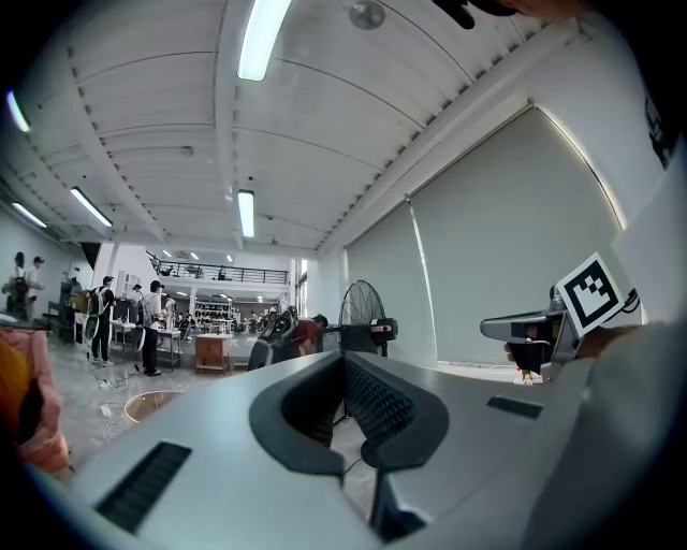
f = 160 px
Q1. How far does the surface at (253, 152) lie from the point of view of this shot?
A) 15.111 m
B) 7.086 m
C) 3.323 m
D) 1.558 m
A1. D

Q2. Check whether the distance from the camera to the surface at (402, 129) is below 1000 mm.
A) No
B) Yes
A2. A

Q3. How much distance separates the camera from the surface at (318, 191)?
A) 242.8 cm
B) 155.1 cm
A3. A

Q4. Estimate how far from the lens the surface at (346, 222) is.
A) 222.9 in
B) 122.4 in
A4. B

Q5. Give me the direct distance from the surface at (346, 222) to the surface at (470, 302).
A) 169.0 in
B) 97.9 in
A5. B

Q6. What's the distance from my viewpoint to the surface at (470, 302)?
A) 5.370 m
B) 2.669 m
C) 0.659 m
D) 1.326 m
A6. D

